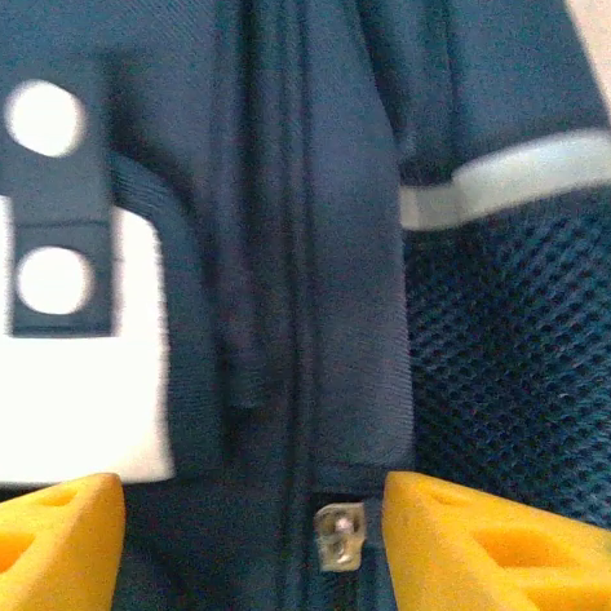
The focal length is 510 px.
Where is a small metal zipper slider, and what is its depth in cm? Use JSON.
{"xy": [340, 535], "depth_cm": 10.2}
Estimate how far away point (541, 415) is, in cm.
10.3
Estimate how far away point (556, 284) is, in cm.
10.1
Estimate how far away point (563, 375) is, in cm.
10.0
